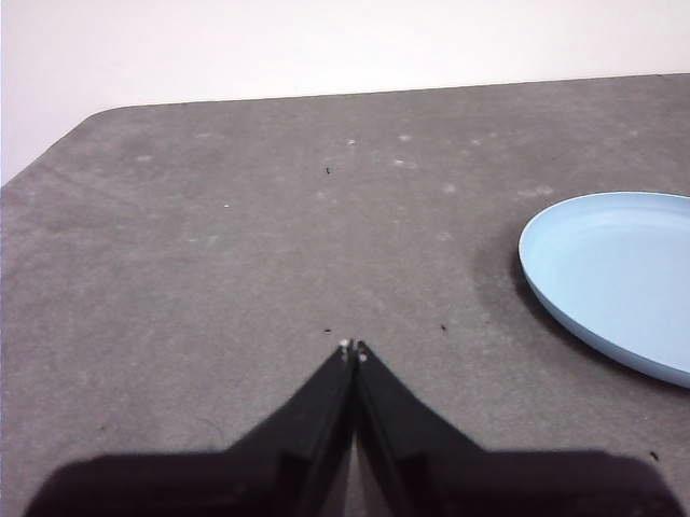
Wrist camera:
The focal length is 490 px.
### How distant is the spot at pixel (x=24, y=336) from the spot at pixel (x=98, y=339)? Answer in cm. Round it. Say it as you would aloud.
five centimetres

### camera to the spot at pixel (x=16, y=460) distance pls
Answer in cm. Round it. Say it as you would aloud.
twenty-four centimetres

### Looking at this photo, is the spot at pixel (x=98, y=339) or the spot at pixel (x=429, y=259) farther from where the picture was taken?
the spot at pixel (x=429, y=259)

